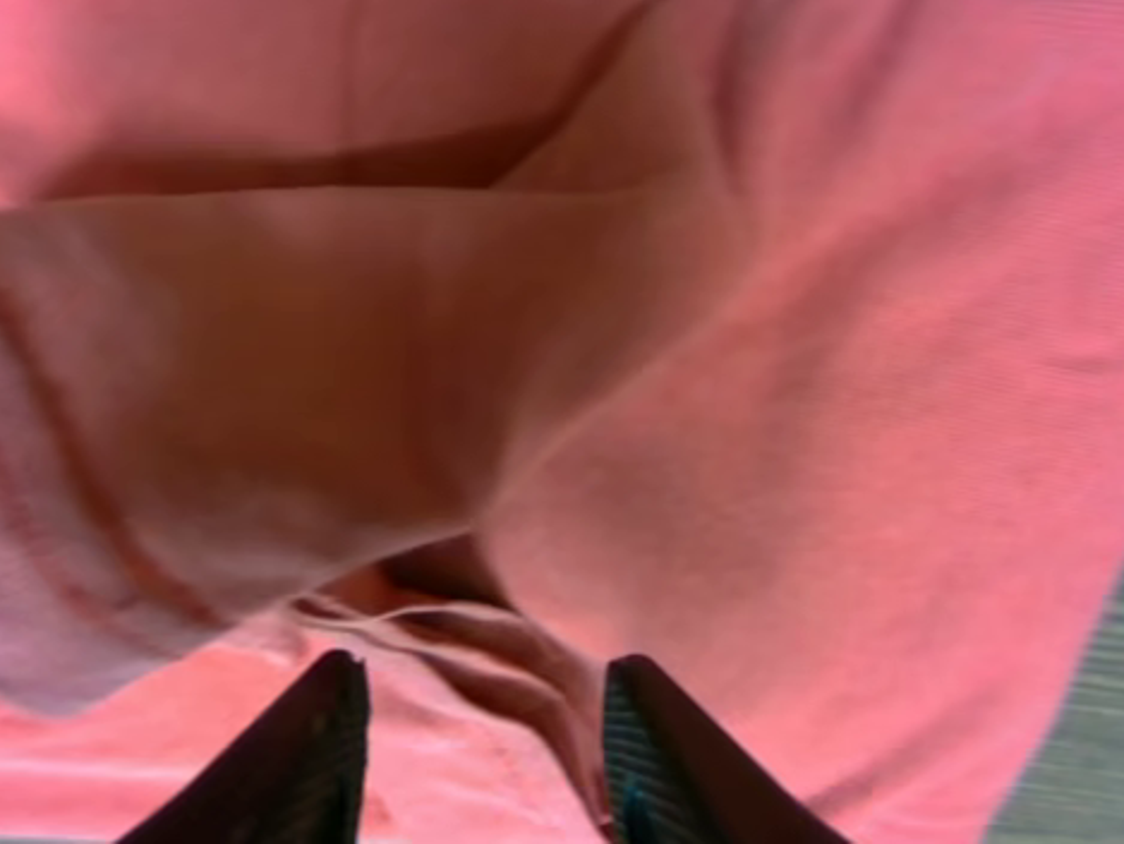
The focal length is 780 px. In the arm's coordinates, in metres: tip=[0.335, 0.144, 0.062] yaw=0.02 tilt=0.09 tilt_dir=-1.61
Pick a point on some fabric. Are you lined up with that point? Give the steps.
Fabric: at (502, 332)
Going straight down, the gripper lands at: (485, 415)
Gap right in the picture: about 0.002 m
Gap up in the picture: about 0.024 m
Picture right, in the arm's axes = (cos(yaw), sin(yaw)) = (cos(0.02), sin(0.02)) = (1.000, 0.020)
Picture up, in the arm's axes = (-sin(yaw), cos(yaw)) = (-0.020, 1.000)
Move = gap right * picture right + gap up * picture up = 0.002 * (1.000, 0.020) + 0.024 * (-0.020, 1.000) = (0.002, 0.024) m
Target = tip + move = (0.335, 0.144) + (0.002, 0.024) = (0.337, 0.168) m
Length of the move = sqrt(0.002^2 + 0.024^2) = 0.024 m
Lined up (within 0.02 m)? 0.024 >= 0.02, so no
